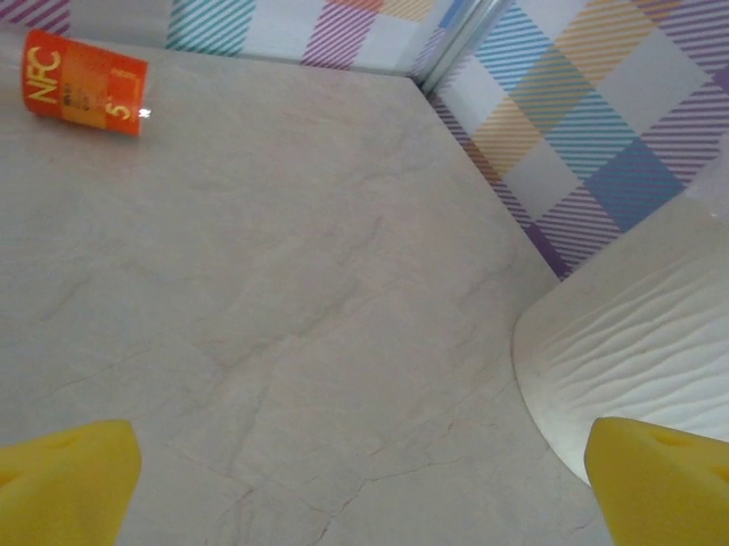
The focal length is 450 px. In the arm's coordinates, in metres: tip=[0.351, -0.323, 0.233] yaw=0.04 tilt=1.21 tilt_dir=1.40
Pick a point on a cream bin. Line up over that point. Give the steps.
Cream bin: pixel (638, 341)
Where the gripper would land: below the picture
Offset right in the picture ~ 0.285 m
Offset up in the picture ~ 0.146 m
Picture right, in the arm's axes = (cos(yaw), sin(yaw)) = (cos(0.04), sin(0.04)) = (0.999, 0.040)
Picture up, in the arm's axes = (-sin(yaw), cos(yaw)) = (-0.040, 0.999)
Move = offset right * picture right + offset up * picture up = 0.285 * (0.999, 0.040) + 0.146 * (-0.040, 0.999) = (0.279, 0.157) m
New position = tip + move = (0.351, -0.323) + (0.279, 0.157) = (0.630, -0.166) m
Distance to move = sqrt(0.279**2 + 0.157**2) = 0.320 m
Already lined up (within 0.02 m)? 0.320 >= 0.02, so no
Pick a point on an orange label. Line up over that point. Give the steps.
Orange label: pixel (85, 82)
Where the gripper would land: below the picture
Offset right in the picture ~ -0.141 m
Offset up in the picture ~ 0.279 m
Picture right, in the arm's axes = (cos(yaw), sin(yaw)) = (cos(0.04), sin(0.04)) = (0.999, 0.040)
Picture up, in the arm's axes = (-sin(yaw), cos(yaw)) = (-0.040, 0.999)
Move = offset right * picture right + offset up * picture up = -0.141 * (0.999, 0.040) + 0.279 * (-0.040, 0.999) = (-0.152, 0.273) m
New position = tip + move = (0.351, -0.323) + (-0.152, 0.273) = (0.199, -0.050) m
Distance to move = sqrt((-0.152)**2 + 0.273**2) = 0.312 m
Already lined up (within 0.02 m)? 0.312 >= 0.02, so no
